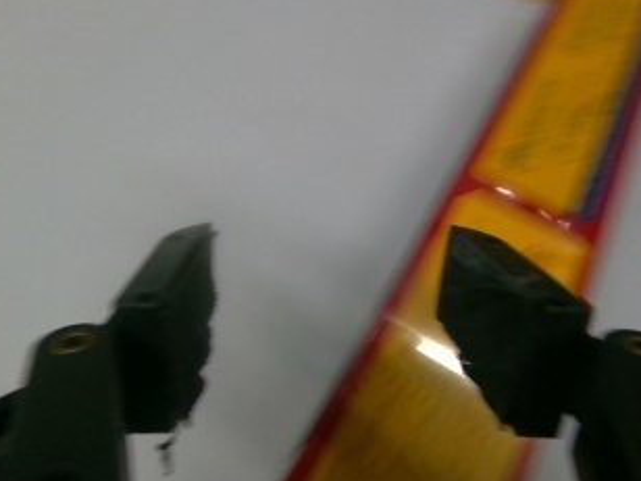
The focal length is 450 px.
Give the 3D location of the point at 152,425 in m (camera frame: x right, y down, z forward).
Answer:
(-0.028, 0.031, 0.073)

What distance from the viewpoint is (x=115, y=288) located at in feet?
0.62

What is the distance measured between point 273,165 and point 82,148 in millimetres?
101

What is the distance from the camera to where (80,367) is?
0.06m

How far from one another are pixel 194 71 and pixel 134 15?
70 millimetres

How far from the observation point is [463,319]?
0.10m

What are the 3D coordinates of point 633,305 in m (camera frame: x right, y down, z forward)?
(0.133, 0.028, 0.204)

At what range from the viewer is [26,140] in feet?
0.74

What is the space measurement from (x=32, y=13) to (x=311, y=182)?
0.734ft

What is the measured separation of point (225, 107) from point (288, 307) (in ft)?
0.40

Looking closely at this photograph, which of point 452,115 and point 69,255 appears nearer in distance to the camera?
point 69,255

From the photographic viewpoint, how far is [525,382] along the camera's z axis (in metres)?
0.08

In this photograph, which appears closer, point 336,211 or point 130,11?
point 336,211

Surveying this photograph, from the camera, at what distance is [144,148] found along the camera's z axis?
22.7 cm

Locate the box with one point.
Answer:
(560,105)

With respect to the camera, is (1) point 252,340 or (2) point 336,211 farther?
(2) point 336,211

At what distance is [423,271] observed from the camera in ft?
0.64

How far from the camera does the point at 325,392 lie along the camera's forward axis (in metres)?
0.17
